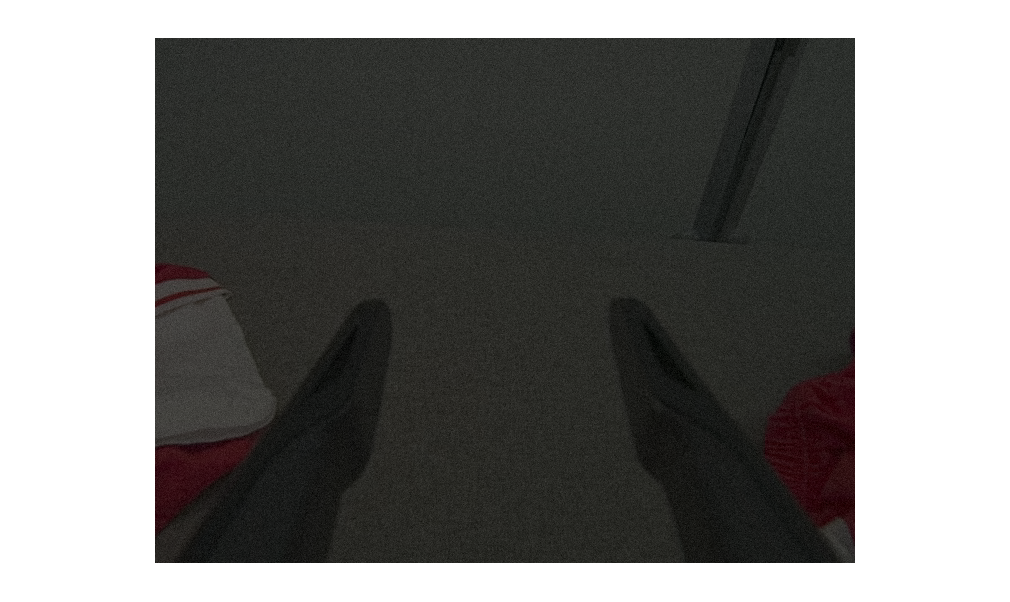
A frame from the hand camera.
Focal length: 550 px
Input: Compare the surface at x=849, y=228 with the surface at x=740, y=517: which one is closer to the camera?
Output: the surface at x=740, y=517
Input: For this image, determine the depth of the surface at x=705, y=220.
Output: approx. 74.3 cm
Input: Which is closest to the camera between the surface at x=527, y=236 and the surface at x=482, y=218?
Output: the surface at x=527, y=236
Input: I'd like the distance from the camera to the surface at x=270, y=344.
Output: approx. 27.8 cm
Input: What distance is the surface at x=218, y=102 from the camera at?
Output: approx. 62.2 cm
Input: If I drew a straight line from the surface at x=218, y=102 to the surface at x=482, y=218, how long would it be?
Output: approx. 33.5 cm
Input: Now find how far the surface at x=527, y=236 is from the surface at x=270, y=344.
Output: approx. 20.7 cm
